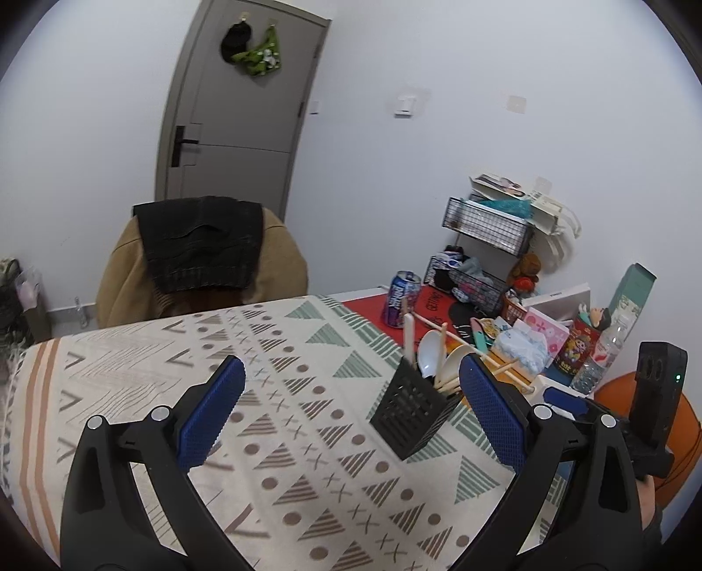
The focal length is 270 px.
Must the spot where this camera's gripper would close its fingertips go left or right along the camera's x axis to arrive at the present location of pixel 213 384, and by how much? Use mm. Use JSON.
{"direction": "left", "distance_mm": 49}

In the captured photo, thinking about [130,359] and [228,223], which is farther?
[228,223]

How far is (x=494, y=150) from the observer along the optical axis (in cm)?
74.0

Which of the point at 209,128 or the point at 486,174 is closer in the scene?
the point at 486,174

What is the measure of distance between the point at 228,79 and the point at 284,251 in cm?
128.2

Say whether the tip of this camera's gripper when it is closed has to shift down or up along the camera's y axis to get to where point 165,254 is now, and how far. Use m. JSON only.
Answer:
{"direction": "up", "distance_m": 0.088}

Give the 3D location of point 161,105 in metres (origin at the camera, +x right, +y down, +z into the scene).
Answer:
(-0.999, -0.929, 0.932)

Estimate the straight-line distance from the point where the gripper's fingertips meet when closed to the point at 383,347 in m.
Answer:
0.36

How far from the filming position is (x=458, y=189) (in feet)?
2.87

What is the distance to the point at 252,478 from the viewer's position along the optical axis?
0.706ft

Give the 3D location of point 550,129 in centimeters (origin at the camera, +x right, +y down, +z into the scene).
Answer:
(62.7, -47.4, 56.8)

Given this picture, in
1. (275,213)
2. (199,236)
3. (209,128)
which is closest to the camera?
(199,236)

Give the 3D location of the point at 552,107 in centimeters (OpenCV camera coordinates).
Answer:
(64.1, -55.2, 53.9)

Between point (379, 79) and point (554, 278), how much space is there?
3.747 feet

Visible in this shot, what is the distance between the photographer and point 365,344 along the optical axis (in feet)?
1.58

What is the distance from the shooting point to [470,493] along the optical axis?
9.15 inches

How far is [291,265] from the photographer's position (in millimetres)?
631

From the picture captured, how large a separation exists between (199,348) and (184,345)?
1.07 inches

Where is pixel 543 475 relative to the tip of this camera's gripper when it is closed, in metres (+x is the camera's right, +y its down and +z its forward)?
(0.047, 0.012, -0.091)

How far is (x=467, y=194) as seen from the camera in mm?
849

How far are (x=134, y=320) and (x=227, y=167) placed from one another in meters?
1.27

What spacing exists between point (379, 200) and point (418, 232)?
0.25m

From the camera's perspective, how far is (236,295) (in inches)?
22.21

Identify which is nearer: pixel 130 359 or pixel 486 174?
pixel 130 359

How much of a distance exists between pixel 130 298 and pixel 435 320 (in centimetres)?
69.4

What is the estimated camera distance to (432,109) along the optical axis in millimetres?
878

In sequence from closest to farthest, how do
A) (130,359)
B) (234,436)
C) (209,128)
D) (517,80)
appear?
(234,436) < (130,359) < (517,80) < (209,128)
